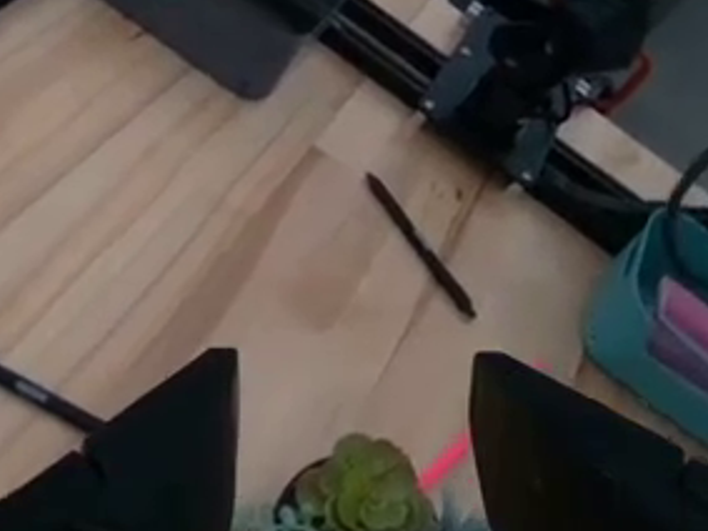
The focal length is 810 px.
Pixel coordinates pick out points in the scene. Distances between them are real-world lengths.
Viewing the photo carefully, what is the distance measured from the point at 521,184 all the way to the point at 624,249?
4.44 inches

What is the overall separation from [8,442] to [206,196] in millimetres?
229

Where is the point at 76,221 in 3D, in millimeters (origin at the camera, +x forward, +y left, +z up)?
(525, 185, 29)

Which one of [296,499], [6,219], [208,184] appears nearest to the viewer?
[296,499]

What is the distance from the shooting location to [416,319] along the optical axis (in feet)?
2.025

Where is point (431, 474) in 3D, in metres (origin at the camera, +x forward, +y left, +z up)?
(0.549, -0.051, -0.139)

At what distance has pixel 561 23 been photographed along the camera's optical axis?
2.125 ft

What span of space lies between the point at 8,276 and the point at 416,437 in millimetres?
287

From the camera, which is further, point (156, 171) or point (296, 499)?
point (156, 171)

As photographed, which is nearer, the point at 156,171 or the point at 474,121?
the point at 156,171

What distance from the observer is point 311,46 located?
0.733 meters

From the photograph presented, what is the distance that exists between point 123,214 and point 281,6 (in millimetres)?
277

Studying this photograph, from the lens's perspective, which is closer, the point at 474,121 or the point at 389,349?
the point at 389,349

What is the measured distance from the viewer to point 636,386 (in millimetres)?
667

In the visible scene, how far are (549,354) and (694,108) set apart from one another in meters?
2.538

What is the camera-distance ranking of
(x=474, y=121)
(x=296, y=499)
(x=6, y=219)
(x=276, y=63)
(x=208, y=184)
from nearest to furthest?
(x=296, y=499) → (x=6, y=219) → (x=208, y=184) → (x=276, y=63) → (x=474, y=121)

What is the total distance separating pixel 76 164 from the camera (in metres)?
0.549

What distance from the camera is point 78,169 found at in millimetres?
548

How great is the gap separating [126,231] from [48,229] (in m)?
0.051

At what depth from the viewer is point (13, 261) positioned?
0.489 m

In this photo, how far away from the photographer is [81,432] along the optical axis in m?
0.455

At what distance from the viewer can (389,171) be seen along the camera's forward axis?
69.0 centimetres

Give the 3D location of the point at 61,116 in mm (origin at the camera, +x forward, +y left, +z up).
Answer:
(564, 210, 107)
